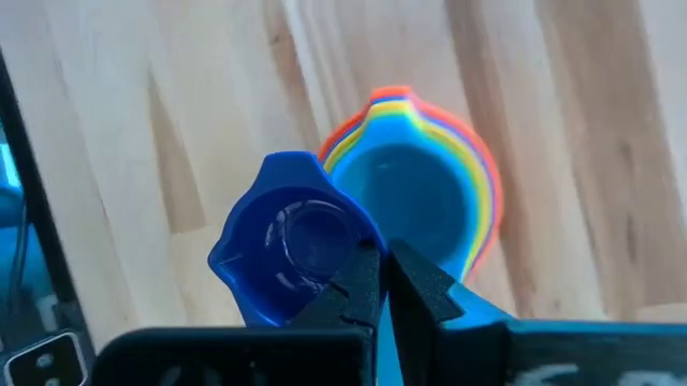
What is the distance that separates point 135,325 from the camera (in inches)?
10.37

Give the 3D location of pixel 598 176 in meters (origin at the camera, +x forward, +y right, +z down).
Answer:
(0.182, 0.131, -0.009)

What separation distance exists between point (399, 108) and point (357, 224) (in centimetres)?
5.4

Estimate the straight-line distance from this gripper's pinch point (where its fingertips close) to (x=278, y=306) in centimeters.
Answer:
4.0

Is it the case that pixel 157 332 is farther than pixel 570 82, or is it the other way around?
pixel 570 82

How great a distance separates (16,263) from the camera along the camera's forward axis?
25.8cm

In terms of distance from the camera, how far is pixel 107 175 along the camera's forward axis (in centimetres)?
25.4

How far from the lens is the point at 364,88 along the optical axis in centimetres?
20.5

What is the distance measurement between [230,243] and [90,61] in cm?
22.8

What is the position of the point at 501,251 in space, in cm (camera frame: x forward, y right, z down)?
(19.8, 8.7, 3.3)

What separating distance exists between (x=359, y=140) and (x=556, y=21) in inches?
5.08

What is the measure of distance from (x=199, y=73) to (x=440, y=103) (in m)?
0.16

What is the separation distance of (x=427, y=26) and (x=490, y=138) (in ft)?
0.23

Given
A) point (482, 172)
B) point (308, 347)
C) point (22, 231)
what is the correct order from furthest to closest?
point (22, 231) > point (482, 172) > point (308, 347)

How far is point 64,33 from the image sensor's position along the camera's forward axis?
0.25 metres

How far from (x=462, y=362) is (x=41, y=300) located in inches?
13.12

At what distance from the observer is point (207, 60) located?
0.23m

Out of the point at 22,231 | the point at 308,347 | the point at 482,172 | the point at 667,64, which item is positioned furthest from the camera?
the point at 22,231

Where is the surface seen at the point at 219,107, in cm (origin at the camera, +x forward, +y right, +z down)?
(22.8, -8.5, -5.7)

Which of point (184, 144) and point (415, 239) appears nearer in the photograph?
point (415, 239)

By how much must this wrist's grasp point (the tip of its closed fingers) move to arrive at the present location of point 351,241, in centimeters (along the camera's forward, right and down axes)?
(0.7, -1.0, -0.3)

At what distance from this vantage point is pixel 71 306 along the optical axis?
274mm

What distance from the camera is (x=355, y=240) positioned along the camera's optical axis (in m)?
0.12

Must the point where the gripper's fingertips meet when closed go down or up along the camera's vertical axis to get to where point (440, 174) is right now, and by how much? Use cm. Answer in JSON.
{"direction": "up", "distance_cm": 2.6}

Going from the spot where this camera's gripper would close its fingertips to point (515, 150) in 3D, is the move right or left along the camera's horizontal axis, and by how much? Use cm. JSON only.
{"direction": "right", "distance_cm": 8.0}

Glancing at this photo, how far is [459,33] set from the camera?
7.48 inches

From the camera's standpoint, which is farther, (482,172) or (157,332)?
(482,172)
